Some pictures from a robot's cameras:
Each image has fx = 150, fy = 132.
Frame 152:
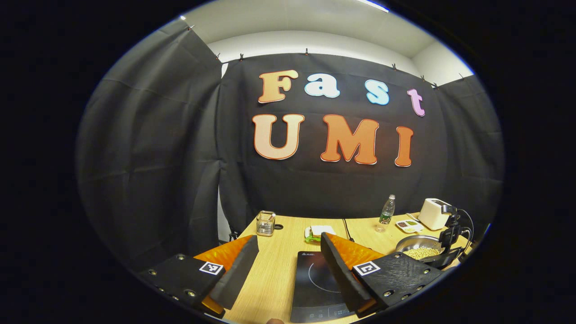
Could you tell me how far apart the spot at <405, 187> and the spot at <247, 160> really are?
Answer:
about 45.1 inches
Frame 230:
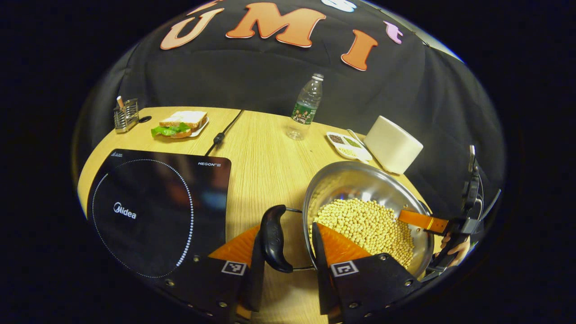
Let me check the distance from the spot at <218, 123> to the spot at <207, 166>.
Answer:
about 10.3 inches
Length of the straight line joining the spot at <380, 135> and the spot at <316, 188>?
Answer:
about 17.6 inches
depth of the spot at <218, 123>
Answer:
about 15.2 inches
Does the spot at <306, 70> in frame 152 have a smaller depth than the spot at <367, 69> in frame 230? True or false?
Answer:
false
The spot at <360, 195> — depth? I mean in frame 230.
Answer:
about 10.1 inches
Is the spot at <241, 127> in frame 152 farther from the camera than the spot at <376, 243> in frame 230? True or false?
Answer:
true
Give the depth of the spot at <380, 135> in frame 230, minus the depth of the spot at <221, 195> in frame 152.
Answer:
-14.3 inches
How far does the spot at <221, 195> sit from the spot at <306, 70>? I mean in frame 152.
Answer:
about 44.7 inches
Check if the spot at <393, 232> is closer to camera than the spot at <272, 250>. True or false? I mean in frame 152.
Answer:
false
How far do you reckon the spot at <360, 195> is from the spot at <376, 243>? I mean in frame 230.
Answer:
about 4.6 inches
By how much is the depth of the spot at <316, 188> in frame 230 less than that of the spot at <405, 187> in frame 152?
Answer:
22.8 inches
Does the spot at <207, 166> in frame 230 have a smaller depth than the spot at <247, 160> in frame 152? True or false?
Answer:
true
